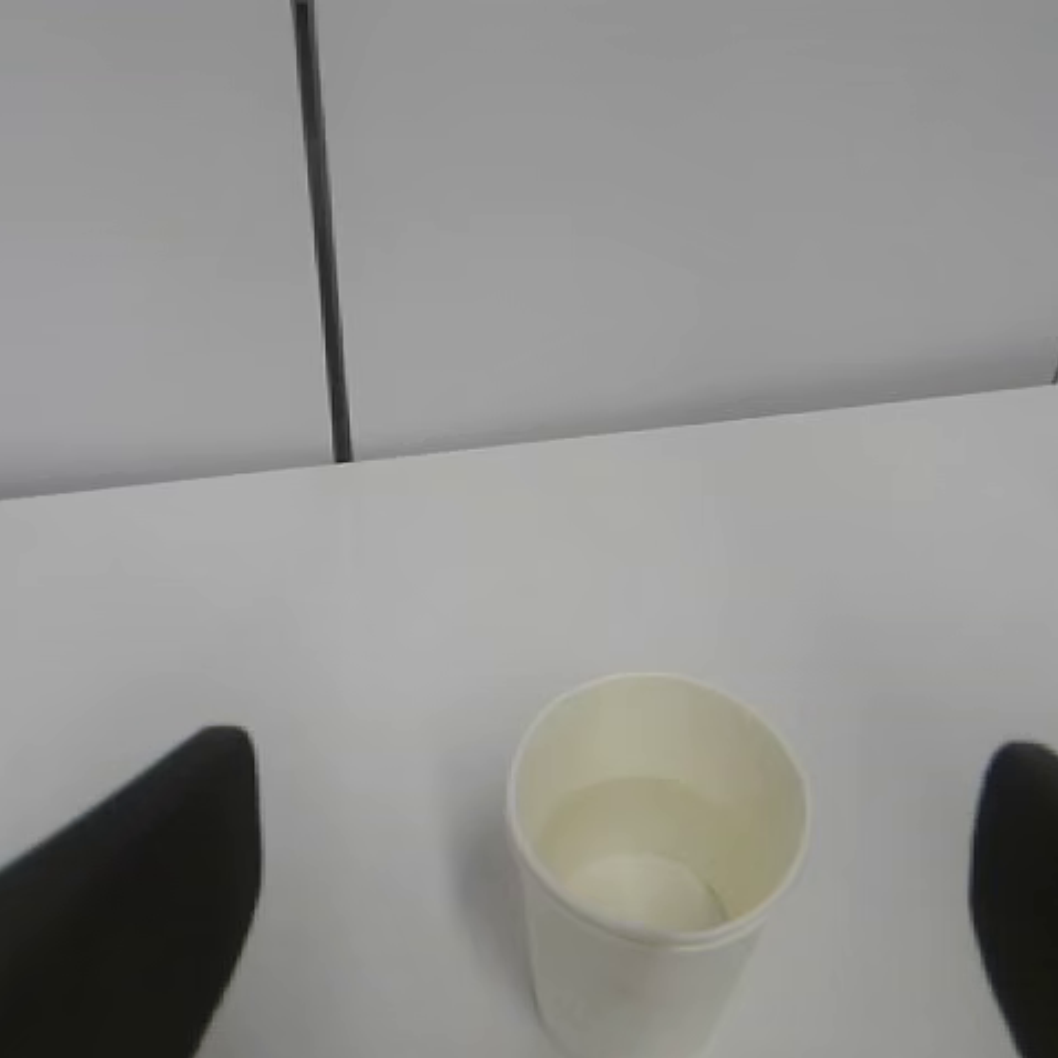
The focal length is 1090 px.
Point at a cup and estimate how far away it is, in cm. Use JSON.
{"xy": [656, 802], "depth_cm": 30.1}
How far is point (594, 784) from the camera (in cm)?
29.3
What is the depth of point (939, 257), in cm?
51.2
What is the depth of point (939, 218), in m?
0.498
